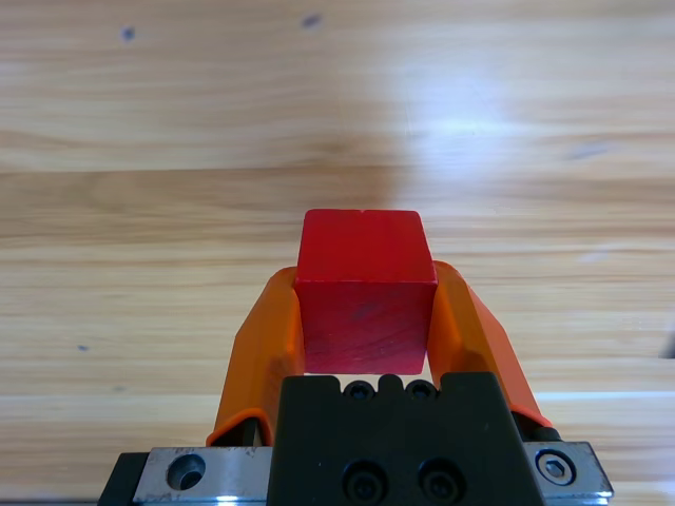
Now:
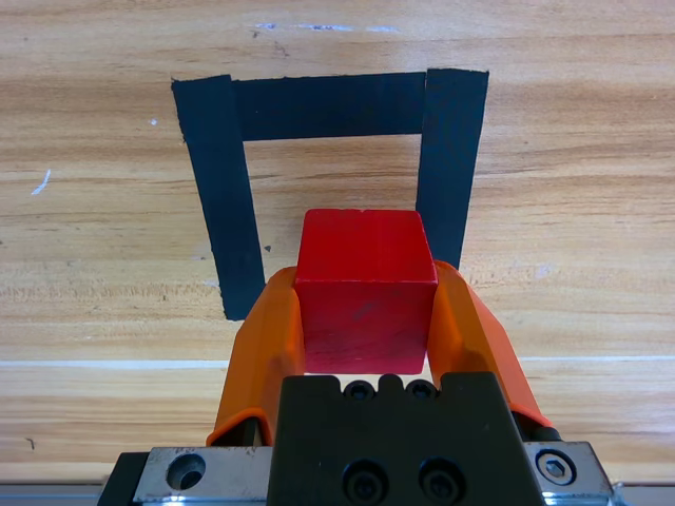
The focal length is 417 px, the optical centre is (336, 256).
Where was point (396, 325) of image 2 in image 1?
moved
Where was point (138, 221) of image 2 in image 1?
[650, 282]
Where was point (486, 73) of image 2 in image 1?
out of view
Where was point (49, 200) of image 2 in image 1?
[589, 266]
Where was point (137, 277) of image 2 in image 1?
[615, 325]
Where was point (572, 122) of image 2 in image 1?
out of view
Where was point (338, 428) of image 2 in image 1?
on the gripper
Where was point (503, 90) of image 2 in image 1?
out of view
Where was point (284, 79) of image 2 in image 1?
out of view
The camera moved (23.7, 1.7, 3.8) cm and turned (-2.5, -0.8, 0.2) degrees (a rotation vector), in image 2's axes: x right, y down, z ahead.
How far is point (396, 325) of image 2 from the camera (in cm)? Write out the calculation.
In image 1: it moved, so can't triangulate
Depth by eye ≈ 12.3 cm
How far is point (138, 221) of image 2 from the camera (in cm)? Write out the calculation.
In image 1: (650, 282)
Lens distortion: small
With the camera's turn undone = (650, 282) rotated by (2.5, 0.8, -0.2) degrees = (659, 263)
Disparity in x = 659 − 138 = 521 px
Pixels from centre = 659 − 336 = 323 px
Depth = (focal length × move right − pixels from centre × move ahead) ÷ disparity = (417 × 23.7 − 323 × 3.8) ÷ 521 = (9882.9 − 1227.4) ÷ 521 = 8655.5 ÷ 521 = 16.6 cm
